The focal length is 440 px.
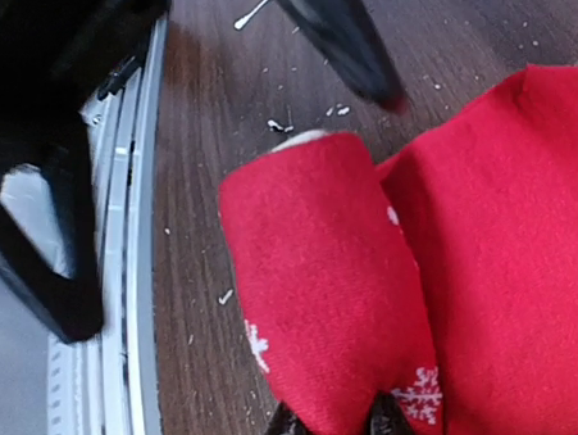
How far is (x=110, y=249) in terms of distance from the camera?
0.250 meters

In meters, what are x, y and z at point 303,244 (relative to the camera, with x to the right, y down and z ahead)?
(0.003, 0.005, 0.086)

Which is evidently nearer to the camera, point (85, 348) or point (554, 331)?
point (554, 331)

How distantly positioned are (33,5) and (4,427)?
0.385 m

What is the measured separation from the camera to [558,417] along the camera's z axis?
71 mm

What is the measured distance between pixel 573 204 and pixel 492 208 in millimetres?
19

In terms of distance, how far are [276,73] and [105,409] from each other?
18.9 cm

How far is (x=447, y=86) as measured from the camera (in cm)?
12.6

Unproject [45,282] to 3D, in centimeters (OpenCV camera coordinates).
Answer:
(-5.8, 1.6, 9.2)

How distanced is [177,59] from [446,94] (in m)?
0.212

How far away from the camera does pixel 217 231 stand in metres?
0.181

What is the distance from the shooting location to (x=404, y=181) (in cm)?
10.5

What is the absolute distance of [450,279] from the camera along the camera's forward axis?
0.093m

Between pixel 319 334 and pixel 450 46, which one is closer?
pixel 319 334

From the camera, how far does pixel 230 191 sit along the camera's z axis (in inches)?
3.83

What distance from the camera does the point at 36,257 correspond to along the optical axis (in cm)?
9.4

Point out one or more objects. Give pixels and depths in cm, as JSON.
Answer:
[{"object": "tube", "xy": [317, 263], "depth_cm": 8.5}]

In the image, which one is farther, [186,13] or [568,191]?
[186,13]
